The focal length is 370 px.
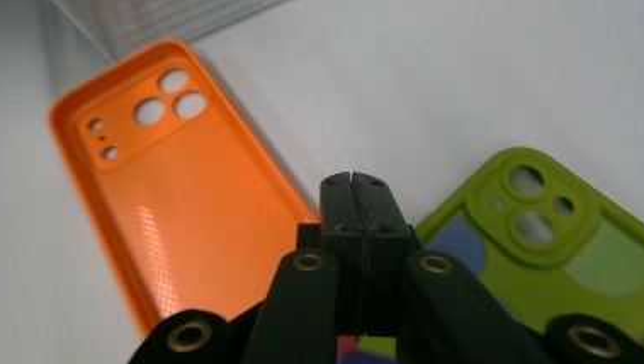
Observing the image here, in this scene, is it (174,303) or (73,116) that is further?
(73,116)

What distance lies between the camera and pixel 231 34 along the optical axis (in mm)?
195

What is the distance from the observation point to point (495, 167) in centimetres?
14.0

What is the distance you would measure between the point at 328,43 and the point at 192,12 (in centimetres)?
8.2

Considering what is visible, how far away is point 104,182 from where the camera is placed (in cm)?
16.5

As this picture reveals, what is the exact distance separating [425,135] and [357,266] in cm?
10.0

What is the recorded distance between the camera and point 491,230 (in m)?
0.130

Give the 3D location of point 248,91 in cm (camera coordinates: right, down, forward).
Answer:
(-3.6, -4.4, 17.9)

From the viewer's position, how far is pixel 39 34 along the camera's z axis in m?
0.210

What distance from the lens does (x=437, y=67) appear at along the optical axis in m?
0.174

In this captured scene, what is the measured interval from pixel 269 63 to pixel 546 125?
0.129 m

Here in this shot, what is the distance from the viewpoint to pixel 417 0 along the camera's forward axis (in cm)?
19.2

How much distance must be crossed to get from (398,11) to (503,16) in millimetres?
52

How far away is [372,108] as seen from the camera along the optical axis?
0.168m

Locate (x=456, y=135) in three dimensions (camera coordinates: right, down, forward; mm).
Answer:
(57, -20, 159)

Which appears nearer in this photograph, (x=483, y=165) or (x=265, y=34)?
(x=483, y=165)

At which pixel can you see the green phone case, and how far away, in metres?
(551, 252), 0.126 metres

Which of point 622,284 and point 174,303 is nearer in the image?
point 622,284
